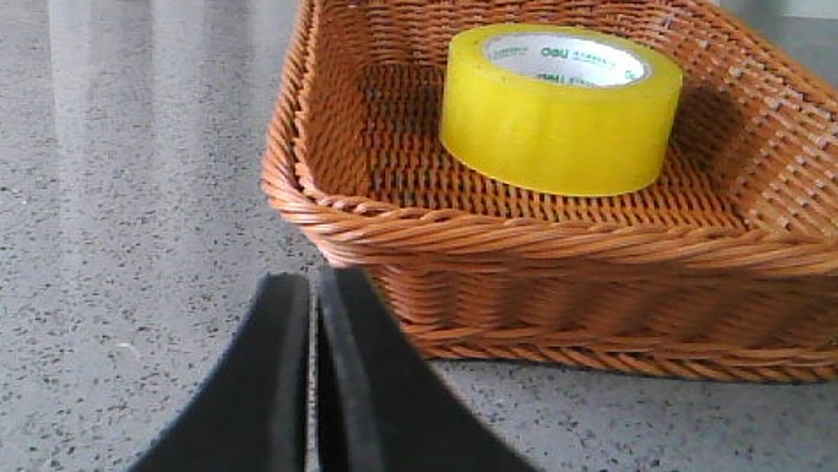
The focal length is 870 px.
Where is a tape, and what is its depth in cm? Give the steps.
Location: (554, 108)
Edges: (445, 95), (671, 124)
Apparent size = sqrt((671 - 445)^2 + (124 - 95)^2) = 228 px
Physical size: about 10.8 cm
Depth = focal length * physical size / apparent size = 870 * 10.8 / 228 = 41.2 cm
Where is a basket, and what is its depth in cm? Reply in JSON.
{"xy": [746, 267], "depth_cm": 26.0}
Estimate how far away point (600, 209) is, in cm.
41.2
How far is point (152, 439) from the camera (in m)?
0.275
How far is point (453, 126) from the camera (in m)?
0.447
